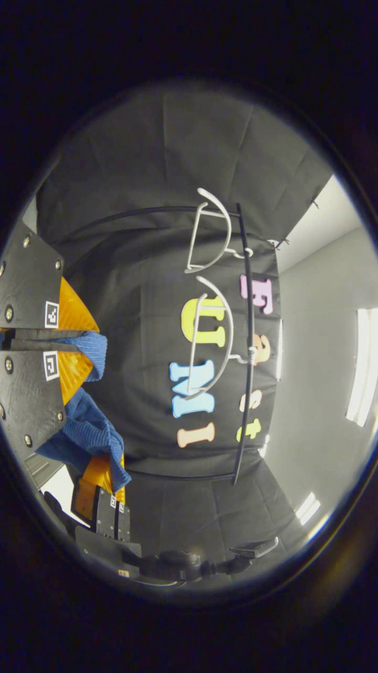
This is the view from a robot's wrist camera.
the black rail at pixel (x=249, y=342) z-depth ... 42.2 centimetres
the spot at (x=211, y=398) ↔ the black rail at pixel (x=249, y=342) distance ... 68.7 centimetres
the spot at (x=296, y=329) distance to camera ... 227.4 centimetres
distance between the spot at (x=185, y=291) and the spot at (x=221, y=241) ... 51.1 centimetres
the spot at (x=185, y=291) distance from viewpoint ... 97.3 centimetres
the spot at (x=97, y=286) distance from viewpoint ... 86.2 centimetres
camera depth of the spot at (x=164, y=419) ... 90.9 centimetres
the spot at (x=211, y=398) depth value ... 99.7 centimetres
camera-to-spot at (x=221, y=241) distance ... 104.7 centimetres
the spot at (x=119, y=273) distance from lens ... 89.2 centimetres
